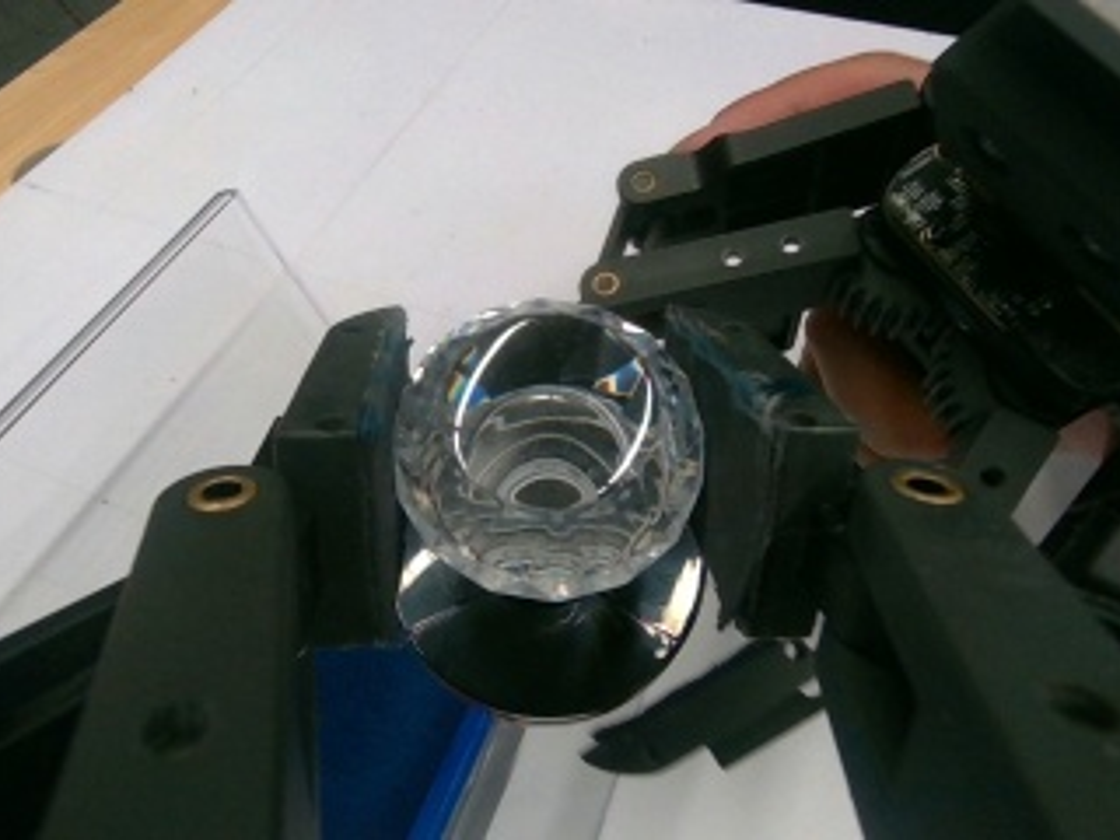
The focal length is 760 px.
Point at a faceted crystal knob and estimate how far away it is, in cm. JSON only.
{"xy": [551, 428], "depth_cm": 10.0}
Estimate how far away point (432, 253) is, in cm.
32.1
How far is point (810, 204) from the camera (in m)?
0.150
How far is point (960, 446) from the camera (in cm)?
12.3
